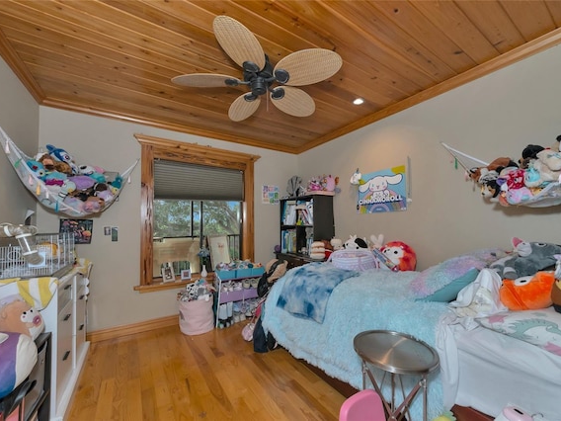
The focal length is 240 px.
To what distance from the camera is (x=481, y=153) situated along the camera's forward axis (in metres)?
1.86

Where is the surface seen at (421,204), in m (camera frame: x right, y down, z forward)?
(1.32, -0.06, 2.25)

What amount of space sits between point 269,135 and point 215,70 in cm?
145

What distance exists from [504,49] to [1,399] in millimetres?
3301

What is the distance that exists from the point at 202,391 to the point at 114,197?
190 centimetres

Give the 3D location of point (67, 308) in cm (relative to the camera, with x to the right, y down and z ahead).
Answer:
(-145, 67, 169)

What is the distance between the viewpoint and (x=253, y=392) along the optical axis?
1.74 m

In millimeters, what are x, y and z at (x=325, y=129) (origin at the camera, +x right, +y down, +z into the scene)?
(590, -1045, 3156)

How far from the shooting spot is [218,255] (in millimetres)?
3316

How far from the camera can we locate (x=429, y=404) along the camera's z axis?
1.20 metres

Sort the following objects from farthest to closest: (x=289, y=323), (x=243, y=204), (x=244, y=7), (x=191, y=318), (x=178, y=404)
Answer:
(x=243, y=204) → (x=191, y=318) → (x=289, y=323) → (x=178, y=404) → (x=244, y=7)

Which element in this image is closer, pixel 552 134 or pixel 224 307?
pixel 552 134

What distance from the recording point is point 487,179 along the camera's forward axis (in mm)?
1673

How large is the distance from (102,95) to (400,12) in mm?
2508

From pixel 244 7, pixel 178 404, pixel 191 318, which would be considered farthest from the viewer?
pixel 191 318

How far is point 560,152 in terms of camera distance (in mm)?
1318

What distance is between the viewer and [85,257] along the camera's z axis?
253cm

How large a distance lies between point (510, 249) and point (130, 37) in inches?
115

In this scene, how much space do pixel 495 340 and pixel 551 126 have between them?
1.47m

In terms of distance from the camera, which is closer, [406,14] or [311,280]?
[406,14]

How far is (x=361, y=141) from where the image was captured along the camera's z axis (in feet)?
9.36

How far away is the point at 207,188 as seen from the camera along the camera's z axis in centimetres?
331

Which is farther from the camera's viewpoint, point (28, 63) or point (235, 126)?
point (235, 126)
